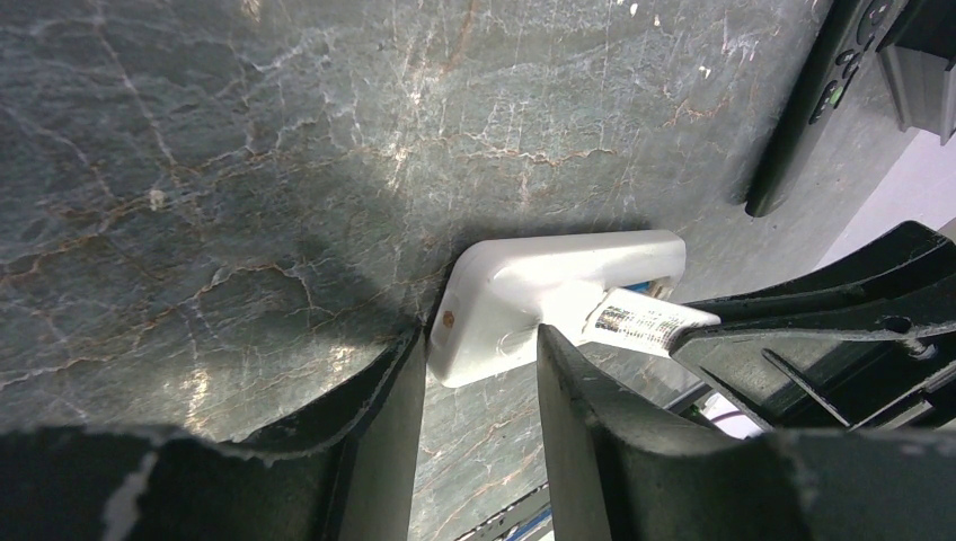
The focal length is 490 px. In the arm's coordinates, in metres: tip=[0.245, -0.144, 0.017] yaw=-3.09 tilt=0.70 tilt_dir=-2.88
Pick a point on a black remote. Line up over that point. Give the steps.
Black remote: pixel (834, 44)
Where the gripper would land: (479, 332)
Error right in the picture ~ 0.205 m
Error up in the picture ~ 0.042 m
Picture right, in the arm's axes = (cos(yaw), sin(yaw)) = (cos(-3.09), sin(-3.09)) = (-0.999, -0.052)
Picture up, in the arm's axes = (-sin(yaw), cos(yaw)) = (0.052, -0.999)
Move = error right * picture right + error up * picture up = 0.205 * (-0.999, -0.052) + 0.042 * (0.052, -0.999) = (-0.203, -0.053) m
Target = tip + move = (0.245, -0.144) + (-0.203, -0.053) = (0.042, -0.197) m
Distance to move = sqrt((-0.203)**2 + (-0.053)**2) = 0.210 m
Lined up before the move (within 0.02 m)? 0.210 >= 0.02, so no
